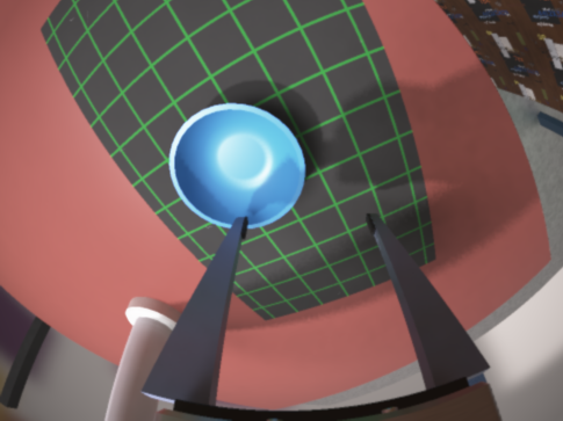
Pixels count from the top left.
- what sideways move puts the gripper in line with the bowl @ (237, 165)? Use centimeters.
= 4.8 to the left
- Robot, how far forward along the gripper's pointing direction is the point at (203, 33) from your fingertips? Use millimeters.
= 29
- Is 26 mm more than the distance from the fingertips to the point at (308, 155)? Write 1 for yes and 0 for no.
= 0
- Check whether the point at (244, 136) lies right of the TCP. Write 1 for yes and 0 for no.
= 0
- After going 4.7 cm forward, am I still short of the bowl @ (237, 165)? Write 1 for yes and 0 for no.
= 0
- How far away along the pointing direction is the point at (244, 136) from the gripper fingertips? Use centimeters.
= 2.4
